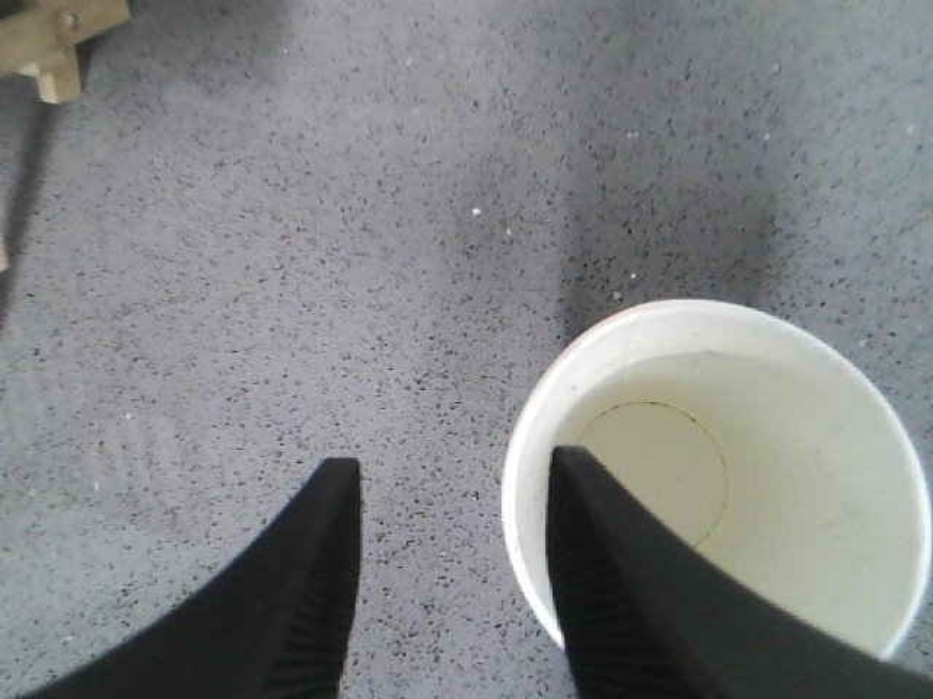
How deep is the cup relative to the fingertips, in the gripper's pointing direction?
(A) 9.8 centimeters
(B) 17.2 centimeters
A

Estimate the left/right move needed to align the gripper with the cup.
(A) right: 9.4 centimeters
(B) left: 9.4 centimeters
A

